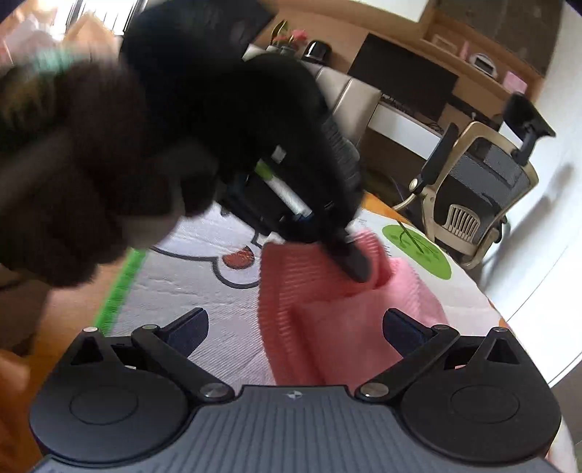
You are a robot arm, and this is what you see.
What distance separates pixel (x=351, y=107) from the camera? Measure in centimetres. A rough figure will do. ~131 centimetres
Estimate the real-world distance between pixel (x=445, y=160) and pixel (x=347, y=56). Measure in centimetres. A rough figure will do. ~135 centimetres
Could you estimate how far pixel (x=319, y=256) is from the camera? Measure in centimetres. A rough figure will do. ~16 centimetres
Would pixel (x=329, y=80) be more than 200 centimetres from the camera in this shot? no
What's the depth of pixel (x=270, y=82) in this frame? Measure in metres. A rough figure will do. ~0.08 metres
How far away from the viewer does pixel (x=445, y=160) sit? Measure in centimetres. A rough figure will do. ~82 centimetres
